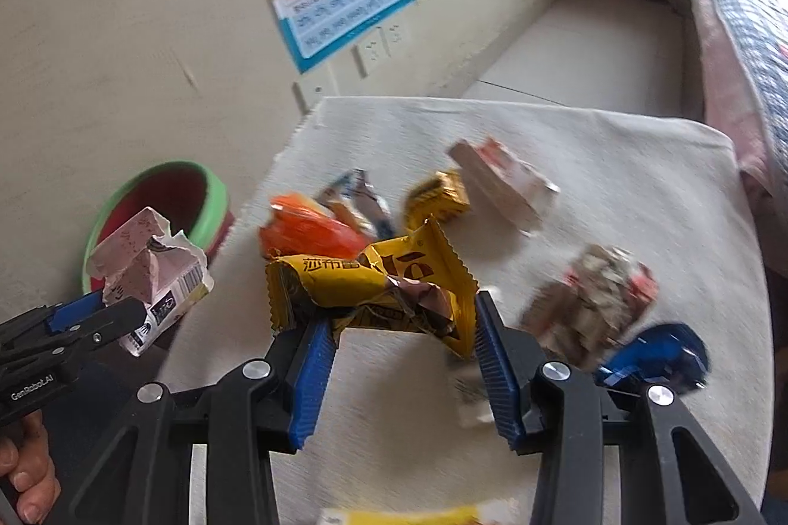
Question: If the arms must not cross, with one working from the image's left and the other from its right, which object goes to the left arm, the orange wrapper at column 308, row 234 or the blue wrapper at column 660, row 353?
Answer: The orange wrapper

Question: Measuring how far the orange wrapper at column 308, row 234 is from the blue wrapper at column 660, row 353, with the tape's end hooked on the blue wrapper at column 660, row 353, which way does the tape run across the photo: right or left?
Answer: Left

